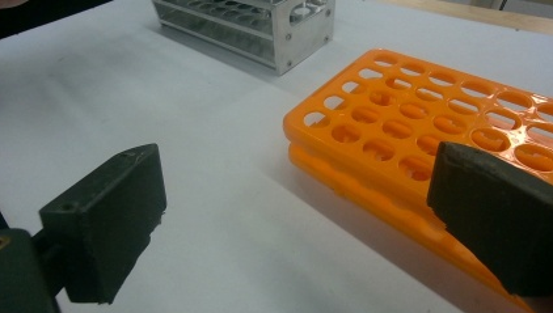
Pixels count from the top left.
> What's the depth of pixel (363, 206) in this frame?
17.9 cm
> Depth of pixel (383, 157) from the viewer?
16.7 cm
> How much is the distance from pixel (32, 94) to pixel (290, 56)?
30.3 cm
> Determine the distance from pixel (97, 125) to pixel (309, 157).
22.2 cm
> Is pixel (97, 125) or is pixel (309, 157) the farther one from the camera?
pixel (97, 125)
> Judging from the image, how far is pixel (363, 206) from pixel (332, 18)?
24.8 cm
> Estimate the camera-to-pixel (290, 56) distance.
30.8 cm
